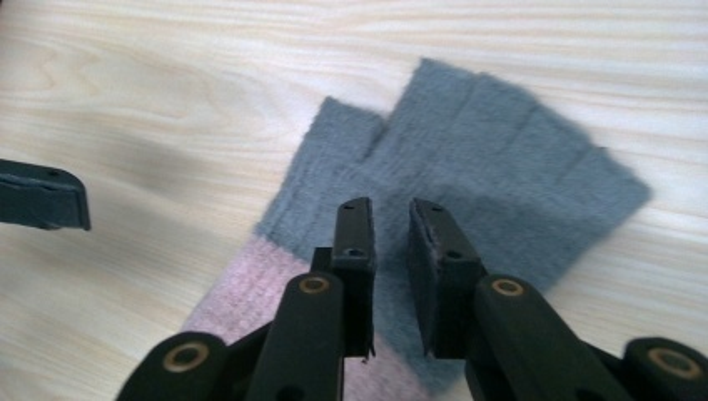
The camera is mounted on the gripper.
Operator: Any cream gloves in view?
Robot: nope
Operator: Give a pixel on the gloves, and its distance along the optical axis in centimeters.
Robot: x=503, y=167, 14 centimetres
